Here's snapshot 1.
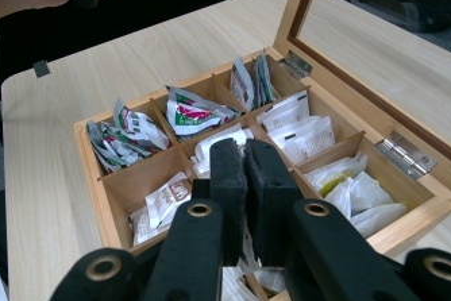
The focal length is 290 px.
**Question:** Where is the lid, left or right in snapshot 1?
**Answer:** Right.

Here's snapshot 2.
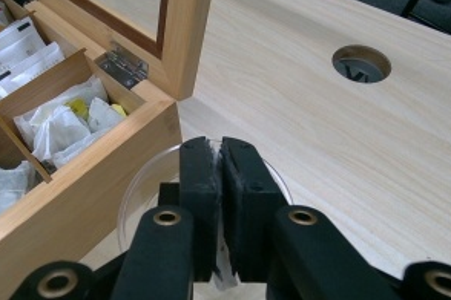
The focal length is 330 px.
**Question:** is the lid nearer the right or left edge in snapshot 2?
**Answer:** Left.

